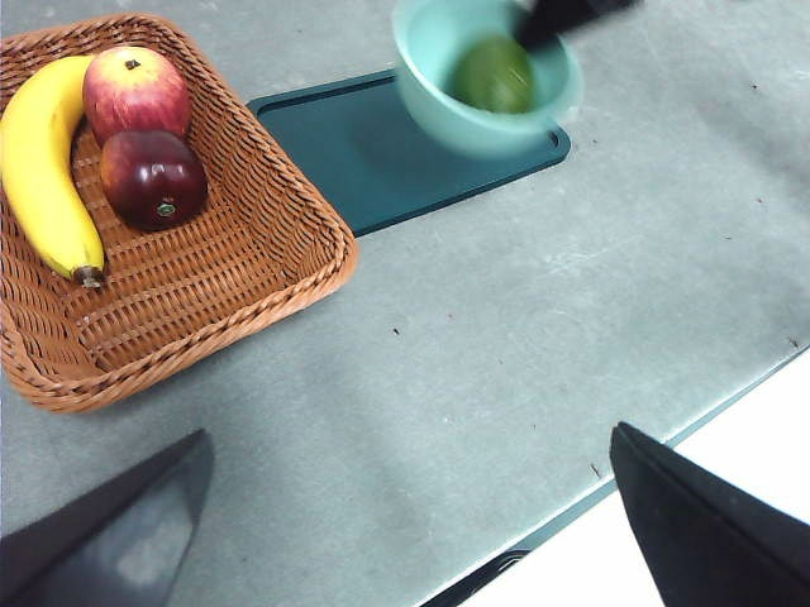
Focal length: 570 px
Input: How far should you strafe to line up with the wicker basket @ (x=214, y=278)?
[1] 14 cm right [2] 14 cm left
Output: 2
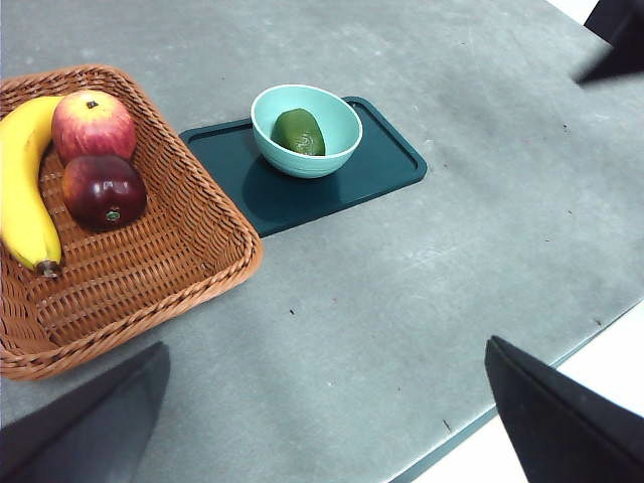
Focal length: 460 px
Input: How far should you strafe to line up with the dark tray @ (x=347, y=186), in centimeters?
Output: 2 cm right.
